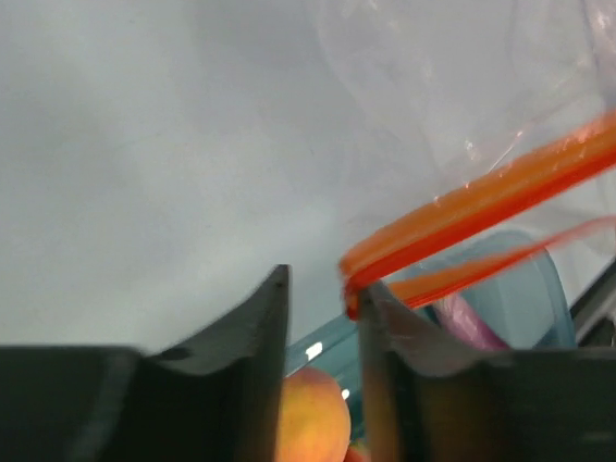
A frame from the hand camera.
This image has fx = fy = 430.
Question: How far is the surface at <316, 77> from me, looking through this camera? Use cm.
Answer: 32.3 cm.

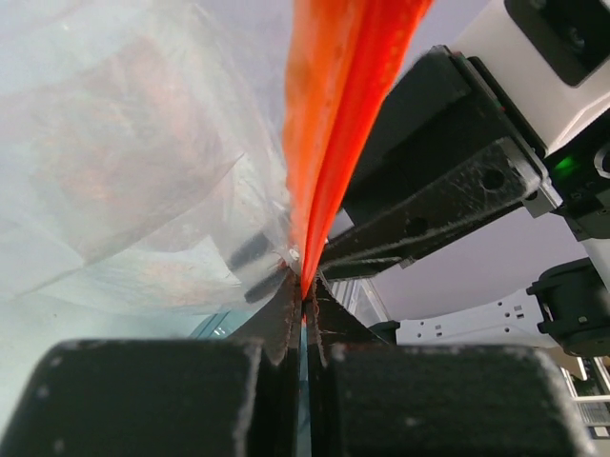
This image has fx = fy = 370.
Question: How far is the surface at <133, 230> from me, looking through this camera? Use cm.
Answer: 33.6 cm.

